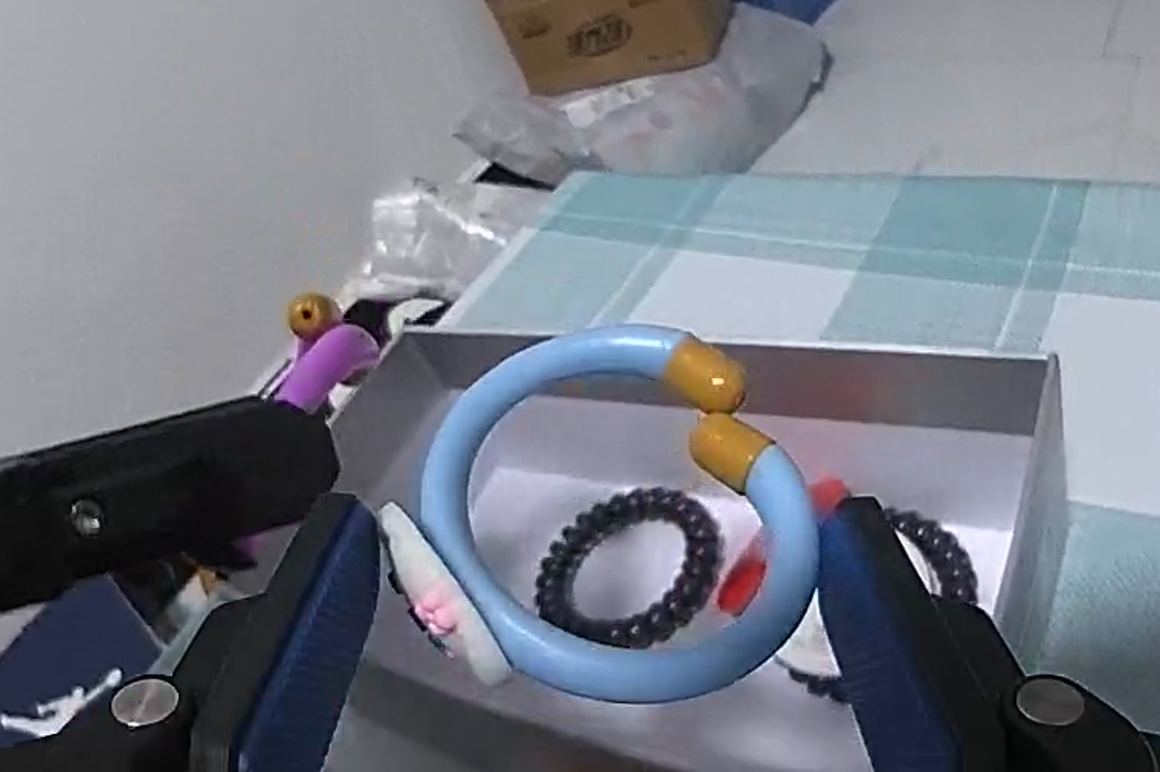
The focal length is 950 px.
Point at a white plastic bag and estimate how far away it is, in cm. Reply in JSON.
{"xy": [681, 122], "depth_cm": 109.0}
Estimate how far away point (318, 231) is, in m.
1.12
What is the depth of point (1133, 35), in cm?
105.9
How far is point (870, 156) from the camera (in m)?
1.09
